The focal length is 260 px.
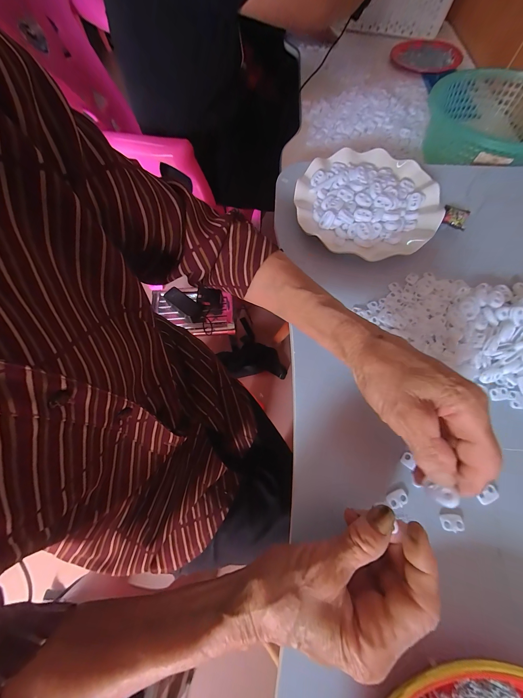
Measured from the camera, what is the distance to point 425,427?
0.523ft

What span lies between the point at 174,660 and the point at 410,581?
0.158 metres

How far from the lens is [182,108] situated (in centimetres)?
90.5

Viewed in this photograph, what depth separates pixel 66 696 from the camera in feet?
0.561

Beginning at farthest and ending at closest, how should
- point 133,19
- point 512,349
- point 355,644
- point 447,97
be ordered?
point 133,19 > point 447,97 > point 512,349 > point 355,644

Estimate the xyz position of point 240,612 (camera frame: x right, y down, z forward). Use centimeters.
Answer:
(-1.4, 16.8, 16.6)

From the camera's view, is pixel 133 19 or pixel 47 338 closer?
pixel 47 338

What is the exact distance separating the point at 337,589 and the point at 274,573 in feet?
0.130

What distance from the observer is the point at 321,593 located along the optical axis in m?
0.154

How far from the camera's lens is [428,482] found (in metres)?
0.181

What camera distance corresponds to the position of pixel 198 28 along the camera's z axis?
77.4 centimetres

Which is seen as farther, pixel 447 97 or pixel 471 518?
pixel 447 97

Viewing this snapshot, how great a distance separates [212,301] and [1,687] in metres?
0.816

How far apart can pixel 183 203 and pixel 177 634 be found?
34.2 cm

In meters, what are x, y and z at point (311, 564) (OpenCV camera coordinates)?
(0.031, 0.133, 0.161)

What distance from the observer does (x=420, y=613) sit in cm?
14.3

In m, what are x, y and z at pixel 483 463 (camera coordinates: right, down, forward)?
(0.138, 0.071, 0.162)

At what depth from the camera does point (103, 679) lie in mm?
173

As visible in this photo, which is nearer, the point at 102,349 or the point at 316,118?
the point at 102,349

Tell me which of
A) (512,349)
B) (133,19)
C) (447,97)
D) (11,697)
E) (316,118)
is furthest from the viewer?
(133,19)

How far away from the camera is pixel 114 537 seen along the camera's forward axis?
0.326 m

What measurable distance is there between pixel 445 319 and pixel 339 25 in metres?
0.867

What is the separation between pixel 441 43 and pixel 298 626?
109.4 cm
